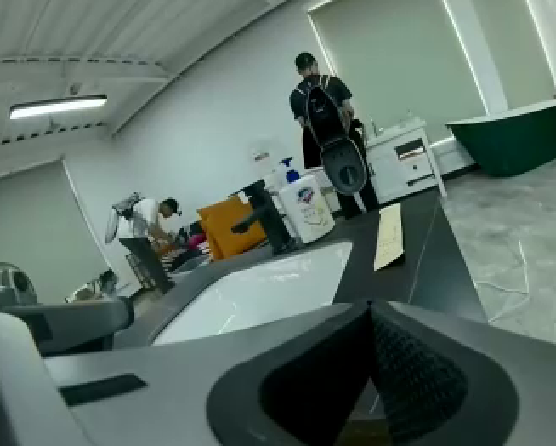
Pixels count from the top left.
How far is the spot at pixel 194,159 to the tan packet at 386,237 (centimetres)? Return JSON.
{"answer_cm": 387}
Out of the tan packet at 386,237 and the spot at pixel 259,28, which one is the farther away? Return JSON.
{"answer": "spot at pixel 259,28"}
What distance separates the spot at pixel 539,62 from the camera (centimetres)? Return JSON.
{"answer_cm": 149}
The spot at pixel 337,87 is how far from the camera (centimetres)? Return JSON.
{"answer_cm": 186}
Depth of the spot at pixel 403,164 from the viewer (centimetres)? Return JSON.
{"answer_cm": 227}
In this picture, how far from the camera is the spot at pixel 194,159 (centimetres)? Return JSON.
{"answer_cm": 389}
